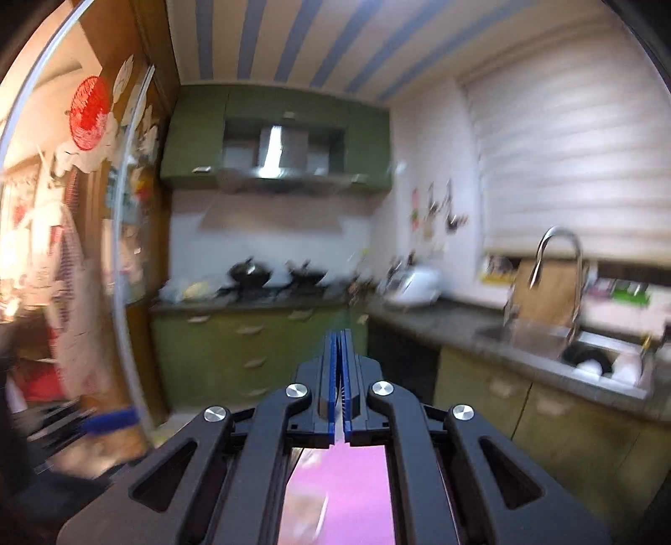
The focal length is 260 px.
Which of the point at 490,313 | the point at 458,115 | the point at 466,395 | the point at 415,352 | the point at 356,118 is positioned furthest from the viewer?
the point at 356,118

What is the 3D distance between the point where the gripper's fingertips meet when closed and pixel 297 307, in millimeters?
1487

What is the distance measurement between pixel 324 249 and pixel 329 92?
1.360m

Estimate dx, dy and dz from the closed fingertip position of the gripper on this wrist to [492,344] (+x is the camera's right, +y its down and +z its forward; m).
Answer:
(0.551, 0.198, 0.621)

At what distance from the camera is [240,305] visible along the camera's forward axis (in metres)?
1.493

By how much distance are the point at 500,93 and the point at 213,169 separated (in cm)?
189.7

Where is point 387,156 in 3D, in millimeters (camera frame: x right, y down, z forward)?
(439, -983, 1919)

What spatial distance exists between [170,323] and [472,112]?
232.8 centimetres

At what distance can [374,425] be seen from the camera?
0.222 feet

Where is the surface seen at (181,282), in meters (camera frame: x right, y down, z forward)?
(-1.050, 0.039, 1.568)

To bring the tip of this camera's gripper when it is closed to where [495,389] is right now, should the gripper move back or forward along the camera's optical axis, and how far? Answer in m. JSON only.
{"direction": "forward", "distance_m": 0.491}

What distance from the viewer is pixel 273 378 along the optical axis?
1.579m

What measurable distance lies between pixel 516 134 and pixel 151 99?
2.144 m

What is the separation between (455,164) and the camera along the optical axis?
4.692ft

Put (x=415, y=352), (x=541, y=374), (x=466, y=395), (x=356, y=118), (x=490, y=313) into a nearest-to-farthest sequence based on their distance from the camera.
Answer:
1. (x=541, y=374)
2. (x=466, y=395)
3. (x=415, y=352)
4. (x=490, y=313)
5. (x=356, y=118)

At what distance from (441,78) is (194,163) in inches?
73.20

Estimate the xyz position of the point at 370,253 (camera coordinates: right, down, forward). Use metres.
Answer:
(0.337, -0.216, 2.303)

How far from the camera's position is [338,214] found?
2.243 meters

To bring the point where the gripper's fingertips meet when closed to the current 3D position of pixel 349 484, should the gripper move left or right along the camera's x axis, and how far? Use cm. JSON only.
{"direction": "right", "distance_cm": 2.5}

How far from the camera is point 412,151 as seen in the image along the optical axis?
1817 millimetres

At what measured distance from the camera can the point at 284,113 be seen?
5.247ft

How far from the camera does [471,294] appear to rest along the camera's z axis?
1376 millimetres

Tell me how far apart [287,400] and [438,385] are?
3.256ft

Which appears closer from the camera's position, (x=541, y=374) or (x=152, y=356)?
(x=541, y=374)

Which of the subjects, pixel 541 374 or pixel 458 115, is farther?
pixel 458 115

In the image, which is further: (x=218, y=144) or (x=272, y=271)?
(x=272, y=271)

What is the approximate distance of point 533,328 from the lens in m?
0.859
